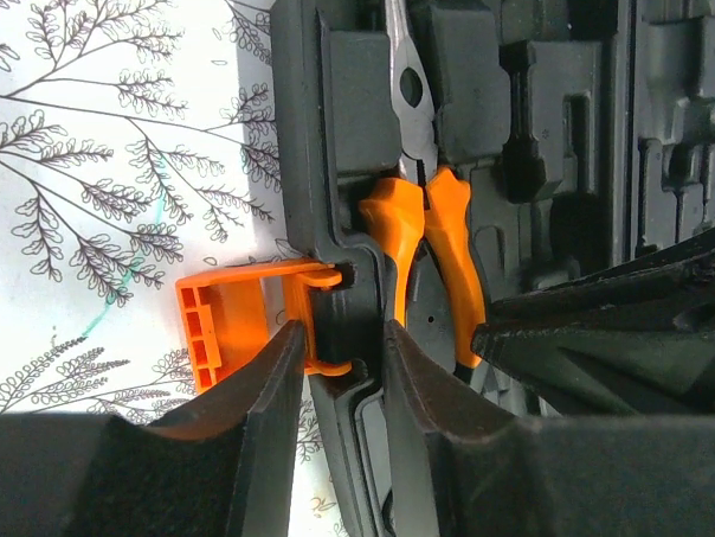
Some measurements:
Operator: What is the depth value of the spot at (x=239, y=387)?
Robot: The depth is 0.090 meters.
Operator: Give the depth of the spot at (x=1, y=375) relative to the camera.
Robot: 0.120 meters or so.
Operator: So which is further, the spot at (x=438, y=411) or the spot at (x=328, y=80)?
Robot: I'd go with the spot at (x=328, y=80).
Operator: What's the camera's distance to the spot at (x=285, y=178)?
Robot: 0.142 meters from the camera.
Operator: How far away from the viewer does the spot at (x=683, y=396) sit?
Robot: The camera is 0.123 meters from the spot at (x=683, y=396).
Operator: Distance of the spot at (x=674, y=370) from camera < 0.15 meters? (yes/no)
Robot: yes
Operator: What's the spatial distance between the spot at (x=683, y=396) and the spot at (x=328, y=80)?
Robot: About 0.128 meters apart.
